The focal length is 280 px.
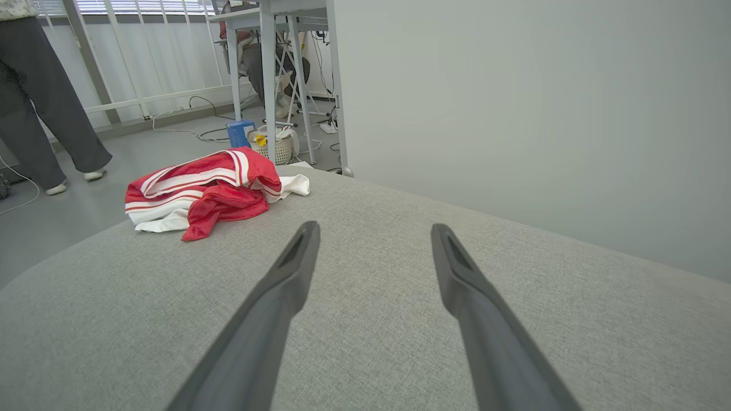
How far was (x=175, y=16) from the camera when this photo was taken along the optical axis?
7.465 ft

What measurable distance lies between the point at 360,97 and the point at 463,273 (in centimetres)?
66.4

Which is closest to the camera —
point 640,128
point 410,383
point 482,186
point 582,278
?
point 410,383

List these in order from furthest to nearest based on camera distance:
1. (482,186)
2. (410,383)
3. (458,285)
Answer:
(482,186)
(410,383)
(458,285)

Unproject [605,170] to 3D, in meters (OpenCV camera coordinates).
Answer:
(0.374, -0.051, 0.424)

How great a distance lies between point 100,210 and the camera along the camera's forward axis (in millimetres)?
1203

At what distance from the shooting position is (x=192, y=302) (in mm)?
261

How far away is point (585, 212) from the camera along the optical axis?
46.4 cm

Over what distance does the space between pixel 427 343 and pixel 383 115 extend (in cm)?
54.9

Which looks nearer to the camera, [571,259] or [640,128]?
[571,259]

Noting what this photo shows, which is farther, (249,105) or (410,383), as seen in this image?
(249,105)

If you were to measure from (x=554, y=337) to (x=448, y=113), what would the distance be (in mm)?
446

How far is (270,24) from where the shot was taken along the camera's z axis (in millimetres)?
941

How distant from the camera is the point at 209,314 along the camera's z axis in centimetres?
24.7

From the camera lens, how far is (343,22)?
0.623 meters

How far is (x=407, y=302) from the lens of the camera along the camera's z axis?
24.2cm

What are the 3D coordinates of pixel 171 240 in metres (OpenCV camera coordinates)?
(-0.244, 0.046, 0.352)

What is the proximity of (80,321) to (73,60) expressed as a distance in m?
2.772

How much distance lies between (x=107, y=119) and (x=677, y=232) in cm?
310.6

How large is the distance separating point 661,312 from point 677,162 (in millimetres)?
276

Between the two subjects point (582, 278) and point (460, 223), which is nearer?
point (582, 278)

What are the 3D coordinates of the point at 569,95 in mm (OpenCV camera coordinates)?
(310, -165, 414)

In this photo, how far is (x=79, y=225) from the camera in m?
1.100
